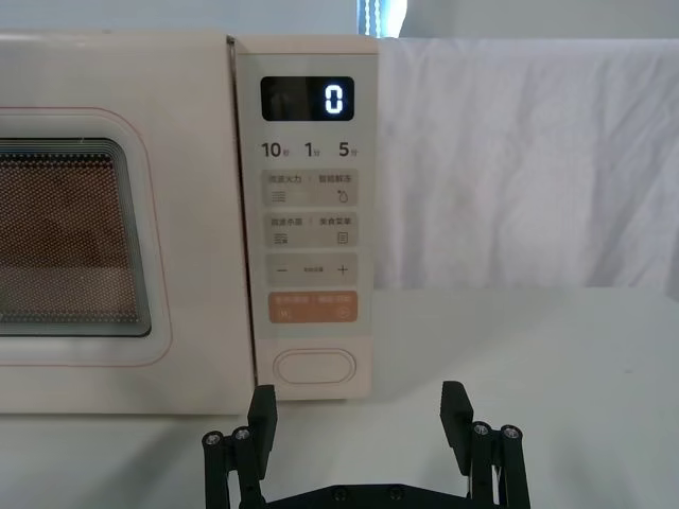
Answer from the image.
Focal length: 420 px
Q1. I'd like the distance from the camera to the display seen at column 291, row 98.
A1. It's about 0.234 m away.

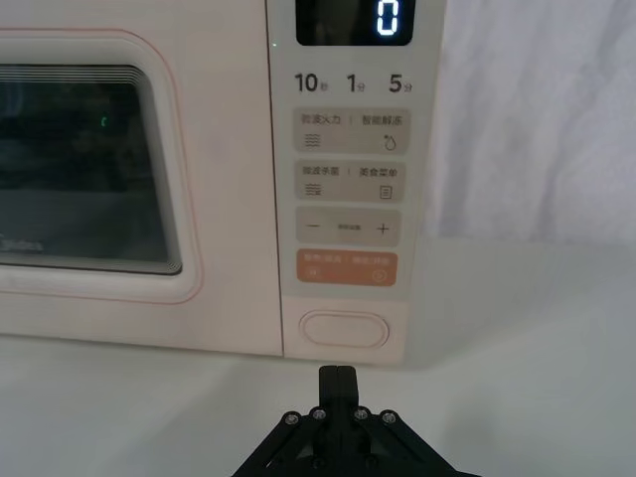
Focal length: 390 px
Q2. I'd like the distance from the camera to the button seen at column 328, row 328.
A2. It's about 0.253 m away.

